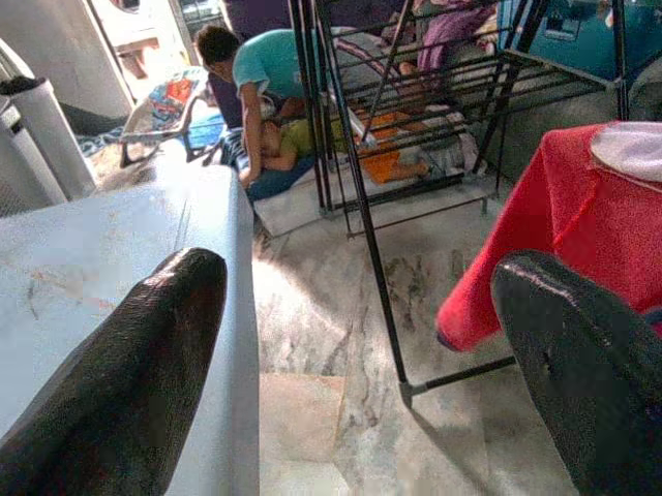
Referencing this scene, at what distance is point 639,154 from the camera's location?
0.317 meters

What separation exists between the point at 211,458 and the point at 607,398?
0.143 m

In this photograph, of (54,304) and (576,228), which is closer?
(54,304)

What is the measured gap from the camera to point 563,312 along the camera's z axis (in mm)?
73

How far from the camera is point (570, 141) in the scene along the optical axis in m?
0.373

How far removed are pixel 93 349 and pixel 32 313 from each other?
0.775 feet

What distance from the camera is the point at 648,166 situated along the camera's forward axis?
308 millimetres

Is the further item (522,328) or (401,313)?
(401,313)

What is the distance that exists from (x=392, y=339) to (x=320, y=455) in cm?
27.7

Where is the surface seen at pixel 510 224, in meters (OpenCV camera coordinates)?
(0.199, -0.025, 0.471)

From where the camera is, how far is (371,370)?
39.17 inches

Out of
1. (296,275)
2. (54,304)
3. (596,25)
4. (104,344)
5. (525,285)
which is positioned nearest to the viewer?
(104,344)

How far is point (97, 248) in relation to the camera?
11.40 inches

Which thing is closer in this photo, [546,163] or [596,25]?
[546,163]

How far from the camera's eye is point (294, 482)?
0.814 meters

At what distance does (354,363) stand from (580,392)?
0.983 metres

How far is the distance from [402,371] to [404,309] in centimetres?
28.0

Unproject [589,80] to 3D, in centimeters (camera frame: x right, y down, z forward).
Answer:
(52.6, -34.4, 85.9)

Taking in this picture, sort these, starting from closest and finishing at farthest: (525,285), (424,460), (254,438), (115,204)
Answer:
(525,285)
(254,438)
(115,204)
(424,460)

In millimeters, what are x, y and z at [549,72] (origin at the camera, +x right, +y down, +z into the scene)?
(507, -409, 979)

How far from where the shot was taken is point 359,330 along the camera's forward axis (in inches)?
43.24

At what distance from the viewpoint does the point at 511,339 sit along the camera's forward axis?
9.5 centimetres

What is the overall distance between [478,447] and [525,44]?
98.4 cm
